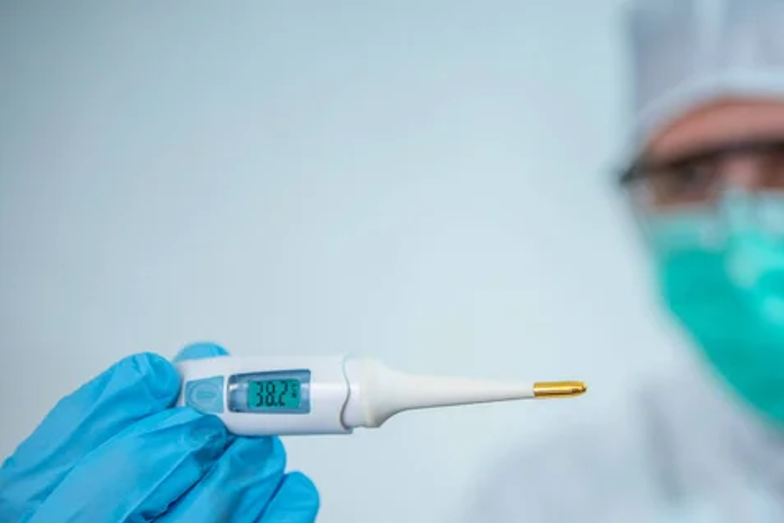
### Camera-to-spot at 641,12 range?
594 mm

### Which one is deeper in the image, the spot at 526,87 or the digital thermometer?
the spot at 526,87

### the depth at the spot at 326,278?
558 mm

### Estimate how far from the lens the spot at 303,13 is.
565 mm

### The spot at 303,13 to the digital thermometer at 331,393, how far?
216 mm

